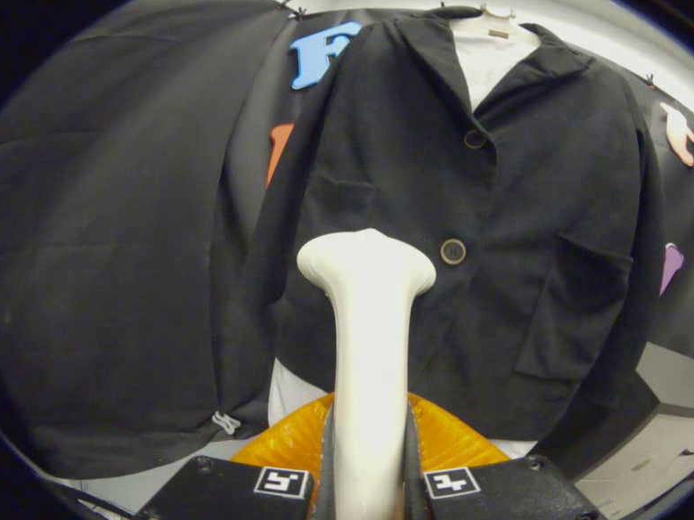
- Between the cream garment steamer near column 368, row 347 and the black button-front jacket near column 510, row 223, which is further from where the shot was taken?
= black button-front jacket
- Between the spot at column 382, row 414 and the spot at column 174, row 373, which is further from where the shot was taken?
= spot at column 174, row 373
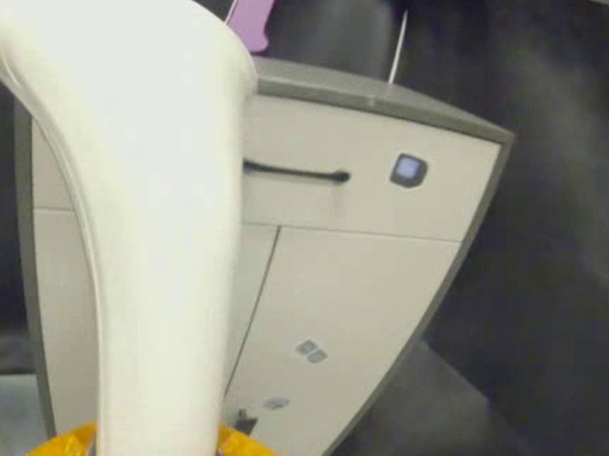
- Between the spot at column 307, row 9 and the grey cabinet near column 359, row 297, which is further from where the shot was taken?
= spot at column 307, row 9
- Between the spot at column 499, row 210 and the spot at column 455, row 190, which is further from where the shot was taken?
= spot at column 499, row 210
